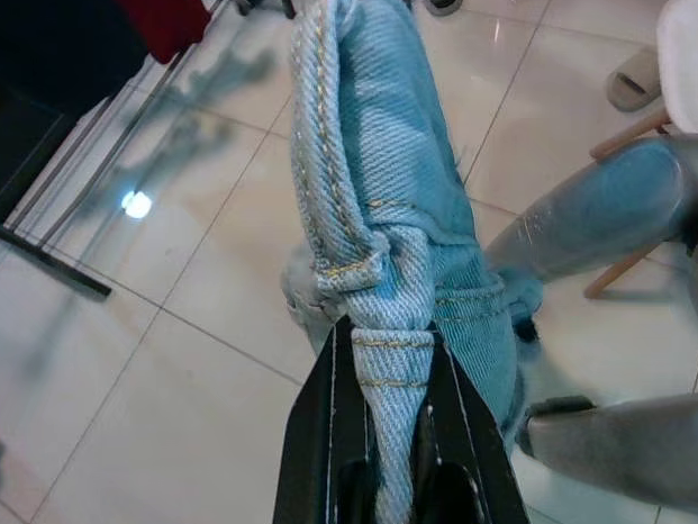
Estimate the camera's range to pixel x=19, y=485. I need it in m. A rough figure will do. 0.95 m
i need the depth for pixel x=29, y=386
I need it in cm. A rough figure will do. 102 cm
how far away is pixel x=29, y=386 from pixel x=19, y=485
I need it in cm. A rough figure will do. 20 cm
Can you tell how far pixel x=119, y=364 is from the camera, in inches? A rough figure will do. 39 in
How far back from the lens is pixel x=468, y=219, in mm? 129 mm
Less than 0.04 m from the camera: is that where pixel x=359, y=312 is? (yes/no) no
